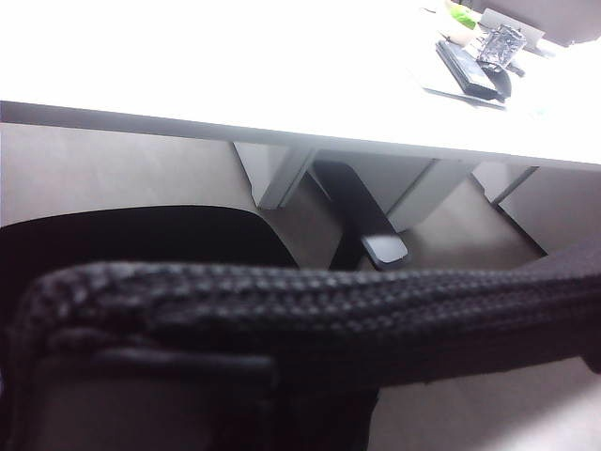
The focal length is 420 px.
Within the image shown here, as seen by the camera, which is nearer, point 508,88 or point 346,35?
point 346,35

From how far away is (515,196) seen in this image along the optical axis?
243.2cm

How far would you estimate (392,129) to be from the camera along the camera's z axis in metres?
0.65

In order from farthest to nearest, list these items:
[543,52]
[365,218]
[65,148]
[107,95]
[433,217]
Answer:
[433,217] > [543,52] > [65,148] > [365,218] > [107,95]

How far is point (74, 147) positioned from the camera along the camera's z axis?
133.3cm

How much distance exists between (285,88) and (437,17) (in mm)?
836

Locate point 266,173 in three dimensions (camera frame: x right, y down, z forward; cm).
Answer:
(-14.6, -18.5, 147.3)

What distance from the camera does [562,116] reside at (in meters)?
1.12

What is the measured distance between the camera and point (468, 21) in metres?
1.11

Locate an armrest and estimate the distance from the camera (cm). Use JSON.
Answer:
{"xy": [385, 249], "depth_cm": 64.3}

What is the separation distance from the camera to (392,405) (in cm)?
128.3

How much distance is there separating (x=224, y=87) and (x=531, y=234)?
2.29 meters

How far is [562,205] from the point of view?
7.288 ft

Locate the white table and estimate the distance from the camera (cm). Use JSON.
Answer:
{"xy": [235, 66], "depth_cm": 56.1}

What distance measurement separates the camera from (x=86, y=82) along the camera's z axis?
419mm

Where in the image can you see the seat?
[141,235]

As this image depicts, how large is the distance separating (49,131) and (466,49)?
1243mm

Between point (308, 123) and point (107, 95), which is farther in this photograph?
point (308, 123)

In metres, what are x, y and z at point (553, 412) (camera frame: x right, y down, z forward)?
(0.893, 0.679, 1.558)

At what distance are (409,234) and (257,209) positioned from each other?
30.61 inches
